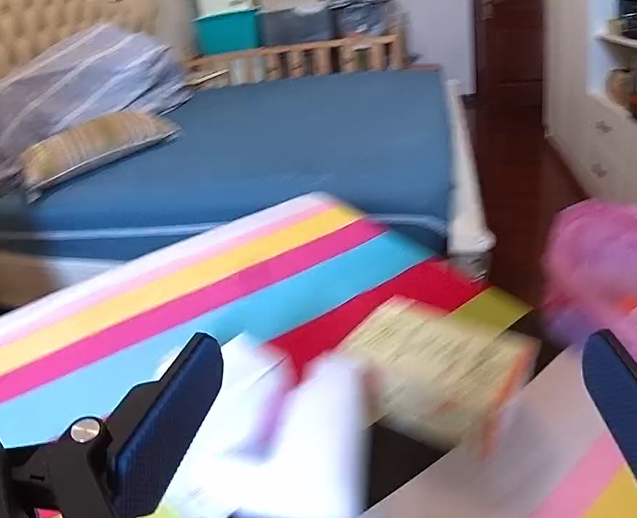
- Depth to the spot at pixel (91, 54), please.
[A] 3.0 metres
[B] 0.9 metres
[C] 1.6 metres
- C
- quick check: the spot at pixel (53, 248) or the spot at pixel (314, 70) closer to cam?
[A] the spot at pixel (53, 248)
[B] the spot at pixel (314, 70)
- A
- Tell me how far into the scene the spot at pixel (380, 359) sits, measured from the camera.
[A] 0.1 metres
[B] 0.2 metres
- B
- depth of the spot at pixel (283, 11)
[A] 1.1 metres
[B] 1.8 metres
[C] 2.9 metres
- C
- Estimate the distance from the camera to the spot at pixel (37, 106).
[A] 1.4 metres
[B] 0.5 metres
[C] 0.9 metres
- A
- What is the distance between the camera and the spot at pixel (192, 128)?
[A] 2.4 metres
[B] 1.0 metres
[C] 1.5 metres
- C
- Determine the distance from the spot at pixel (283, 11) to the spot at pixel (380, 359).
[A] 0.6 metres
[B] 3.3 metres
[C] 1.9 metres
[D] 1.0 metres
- B
